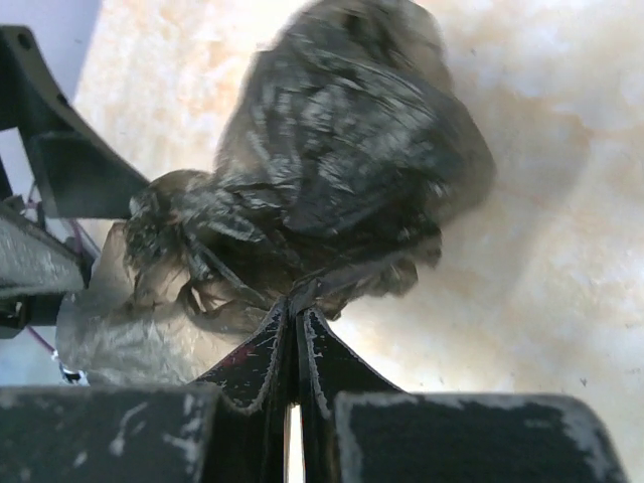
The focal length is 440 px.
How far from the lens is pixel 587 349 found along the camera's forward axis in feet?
0.592

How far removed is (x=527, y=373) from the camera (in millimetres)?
193

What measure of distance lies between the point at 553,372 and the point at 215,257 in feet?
0.490

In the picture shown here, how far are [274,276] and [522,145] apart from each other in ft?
0.444

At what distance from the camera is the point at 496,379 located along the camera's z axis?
0.201 meters

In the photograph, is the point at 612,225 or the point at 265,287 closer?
the point at 265,287

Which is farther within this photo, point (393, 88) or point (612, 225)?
point (612, 225)

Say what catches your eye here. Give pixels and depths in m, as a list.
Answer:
- bag [334, 171]: 0.159 m

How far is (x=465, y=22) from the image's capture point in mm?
233

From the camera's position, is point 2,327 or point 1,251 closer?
point 1,251

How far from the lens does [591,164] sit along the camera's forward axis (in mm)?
188

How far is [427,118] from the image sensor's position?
0.504 ft

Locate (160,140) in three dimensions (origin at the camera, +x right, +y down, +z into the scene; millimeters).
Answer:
(-162, -101, 429)

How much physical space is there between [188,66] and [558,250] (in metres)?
0.362

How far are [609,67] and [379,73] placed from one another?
108mm

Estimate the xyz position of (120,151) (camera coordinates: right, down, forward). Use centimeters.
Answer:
(-22.9, -10.2, 48.5)

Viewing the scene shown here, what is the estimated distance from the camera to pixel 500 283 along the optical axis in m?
0.205

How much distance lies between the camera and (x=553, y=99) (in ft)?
0.659
